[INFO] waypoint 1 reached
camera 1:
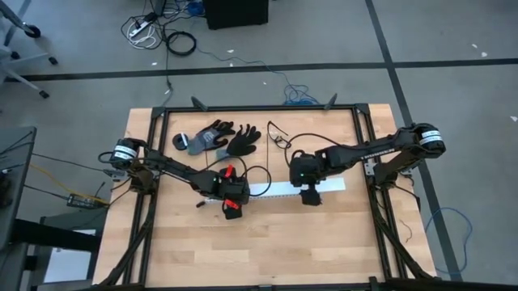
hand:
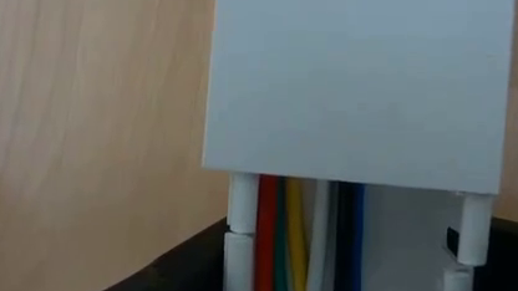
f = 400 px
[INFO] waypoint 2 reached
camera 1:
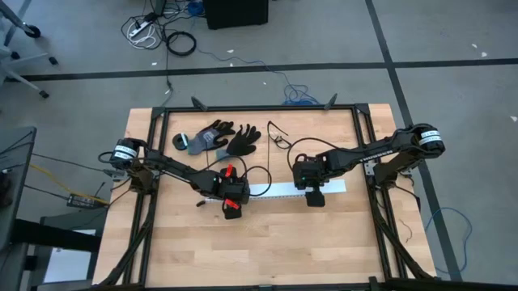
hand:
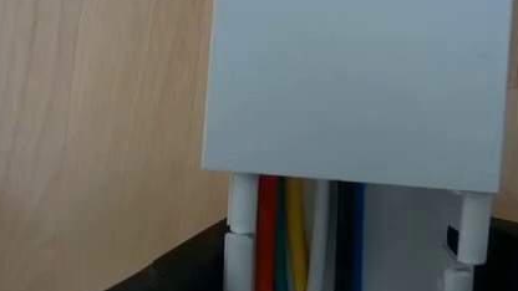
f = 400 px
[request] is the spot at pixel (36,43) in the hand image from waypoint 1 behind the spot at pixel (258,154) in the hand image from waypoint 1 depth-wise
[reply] yes
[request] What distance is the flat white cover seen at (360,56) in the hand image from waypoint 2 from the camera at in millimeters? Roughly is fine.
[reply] The flat white cover seen at (360,56) in the hand image from waypoint 2 sits about 70 mm away.
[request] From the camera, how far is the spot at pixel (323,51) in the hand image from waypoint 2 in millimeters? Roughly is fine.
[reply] I'd estimate 72 mm.
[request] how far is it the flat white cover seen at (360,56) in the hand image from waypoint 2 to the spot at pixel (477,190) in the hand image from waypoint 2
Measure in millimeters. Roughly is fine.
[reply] Approximately 31 mm.
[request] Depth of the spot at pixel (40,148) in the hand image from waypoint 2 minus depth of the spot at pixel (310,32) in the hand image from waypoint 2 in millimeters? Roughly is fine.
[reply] It's 68 mm deeper.
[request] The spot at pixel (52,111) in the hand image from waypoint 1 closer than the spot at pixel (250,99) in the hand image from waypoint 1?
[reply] no
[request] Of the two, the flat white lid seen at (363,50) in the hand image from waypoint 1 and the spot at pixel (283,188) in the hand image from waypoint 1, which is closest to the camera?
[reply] the flat white lid seen at (363,50) in the hand image from waypoint 1
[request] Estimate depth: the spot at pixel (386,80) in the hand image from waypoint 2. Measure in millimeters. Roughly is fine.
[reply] Roughly 69 mm.
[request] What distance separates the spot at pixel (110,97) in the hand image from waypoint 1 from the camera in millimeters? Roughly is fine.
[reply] I'd say 133 mm.
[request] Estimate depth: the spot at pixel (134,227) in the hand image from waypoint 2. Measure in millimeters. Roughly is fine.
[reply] The depth is 130 mm.
